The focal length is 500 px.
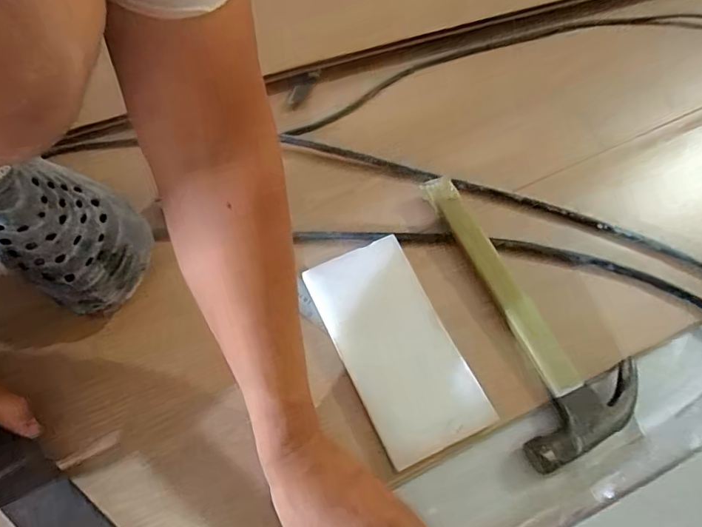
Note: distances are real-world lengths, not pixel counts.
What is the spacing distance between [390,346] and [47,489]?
1.021 ft

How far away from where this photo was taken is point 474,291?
0.51 meters

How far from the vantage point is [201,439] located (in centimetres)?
44.2

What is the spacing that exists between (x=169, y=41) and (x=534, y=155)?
450 mm

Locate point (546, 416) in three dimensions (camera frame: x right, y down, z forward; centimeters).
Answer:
(17.4, 13.7, 46.4)

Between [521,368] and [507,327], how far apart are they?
0.131 ft

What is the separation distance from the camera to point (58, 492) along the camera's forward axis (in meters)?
0.38

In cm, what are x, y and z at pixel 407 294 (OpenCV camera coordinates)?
(5.4, 2.9, 48.8)

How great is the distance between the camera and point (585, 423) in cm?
44.8

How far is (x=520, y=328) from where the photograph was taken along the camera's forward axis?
1.598ft

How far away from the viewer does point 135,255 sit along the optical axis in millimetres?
466

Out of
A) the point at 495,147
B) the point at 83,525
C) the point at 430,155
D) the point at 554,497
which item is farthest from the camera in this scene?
the point at 430,155

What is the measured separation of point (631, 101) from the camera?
0.64 meters

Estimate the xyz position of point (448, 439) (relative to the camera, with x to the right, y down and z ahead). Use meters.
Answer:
(0.085, 0.155, 0.449)

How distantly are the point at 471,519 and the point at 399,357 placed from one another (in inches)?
5.84

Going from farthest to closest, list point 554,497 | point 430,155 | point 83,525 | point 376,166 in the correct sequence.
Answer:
1. point 430,155
2. point 376,166
3. point 554,497
4. point 83,525

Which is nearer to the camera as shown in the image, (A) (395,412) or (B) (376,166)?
(A) (395,412)

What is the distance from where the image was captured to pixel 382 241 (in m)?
0.51

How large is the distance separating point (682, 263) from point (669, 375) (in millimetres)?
113

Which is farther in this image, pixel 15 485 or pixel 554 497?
pixel 554 497

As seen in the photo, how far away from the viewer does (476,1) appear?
0.99 metres

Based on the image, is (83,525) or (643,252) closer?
(83,525)

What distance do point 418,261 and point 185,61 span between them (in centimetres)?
33.3
